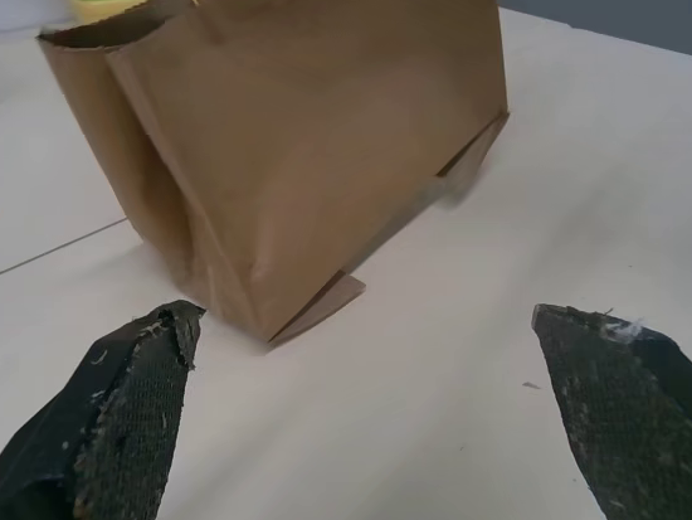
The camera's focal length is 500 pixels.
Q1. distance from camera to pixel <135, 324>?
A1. 8.6 centimetres

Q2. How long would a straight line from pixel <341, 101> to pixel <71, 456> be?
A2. 19.6 centimetres

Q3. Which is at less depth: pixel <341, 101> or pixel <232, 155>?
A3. pixel <232, 155>

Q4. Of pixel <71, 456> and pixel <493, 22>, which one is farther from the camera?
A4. pixel <493, 22>

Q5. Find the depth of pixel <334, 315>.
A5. 23.7 centimetres

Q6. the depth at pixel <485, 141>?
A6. 30.9 centimetres

